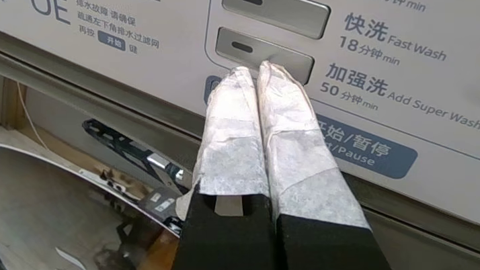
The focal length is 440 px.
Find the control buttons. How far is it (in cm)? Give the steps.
Location: (265, 56)
Edges: (216, 40), (311, 72)
Size in pixels = √((311 − 216)² + (72 − 40)²) = 100 px
Physical size ≈ 2.9 cm
Distance from the camera = focal length × physical size ÷ size in pixels = 440 × 2.9 ÷ 100 = 12.8 cm
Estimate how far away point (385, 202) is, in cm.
14.5
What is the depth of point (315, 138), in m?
0.10
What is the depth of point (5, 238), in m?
0.49
